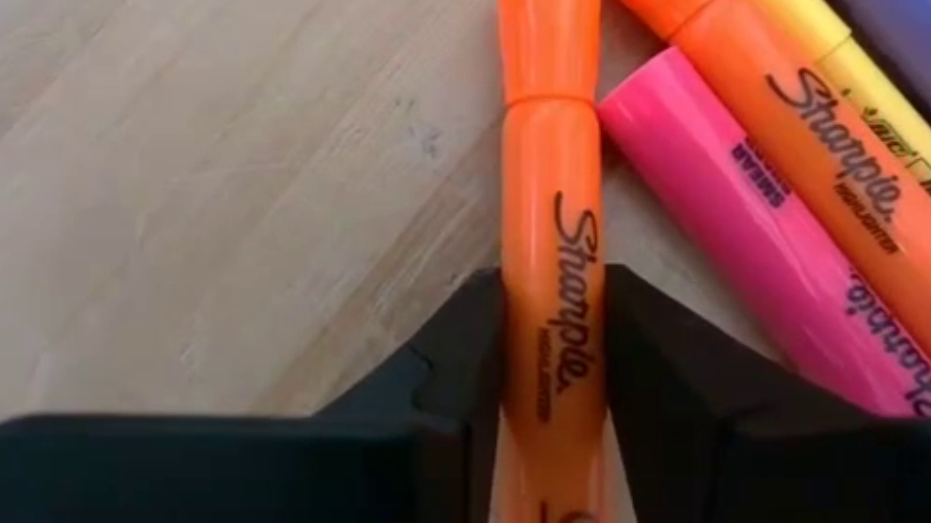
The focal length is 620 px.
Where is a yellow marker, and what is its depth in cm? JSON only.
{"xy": [928, 161], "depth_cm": 10.1}
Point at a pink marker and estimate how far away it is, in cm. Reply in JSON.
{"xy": [731, 202], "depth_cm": 9.8}
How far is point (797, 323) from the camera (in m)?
0.10
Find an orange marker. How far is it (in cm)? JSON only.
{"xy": [554, 408], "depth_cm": 8.6}
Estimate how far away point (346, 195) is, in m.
0.10
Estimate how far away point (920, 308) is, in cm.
9.7
